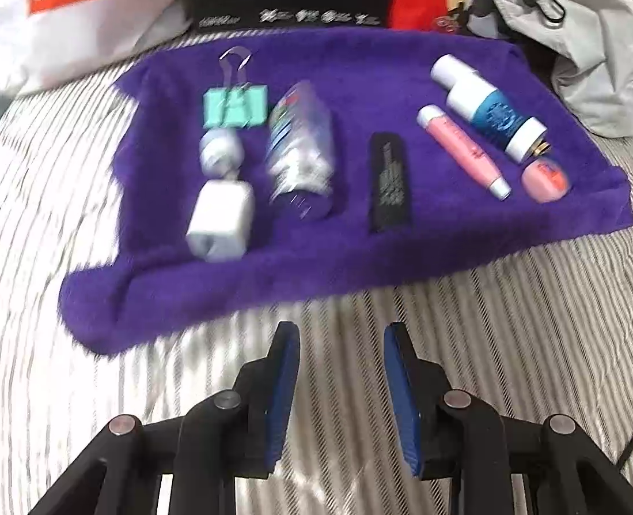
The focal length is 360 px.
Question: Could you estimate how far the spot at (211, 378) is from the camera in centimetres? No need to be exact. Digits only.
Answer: 15

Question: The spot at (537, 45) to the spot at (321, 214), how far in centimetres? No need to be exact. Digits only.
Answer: 34

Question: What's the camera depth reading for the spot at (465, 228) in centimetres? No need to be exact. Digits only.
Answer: 16

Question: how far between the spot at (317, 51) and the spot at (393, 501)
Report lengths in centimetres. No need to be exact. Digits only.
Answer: 31

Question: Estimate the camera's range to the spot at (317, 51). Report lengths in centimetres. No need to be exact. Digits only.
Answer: 26

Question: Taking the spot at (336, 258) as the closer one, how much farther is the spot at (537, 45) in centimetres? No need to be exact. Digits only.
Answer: 14

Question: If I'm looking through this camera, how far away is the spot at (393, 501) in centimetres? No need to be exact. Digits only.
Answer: 13

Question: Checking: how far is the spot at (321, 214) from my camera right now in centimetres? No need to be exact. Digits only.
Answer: 19

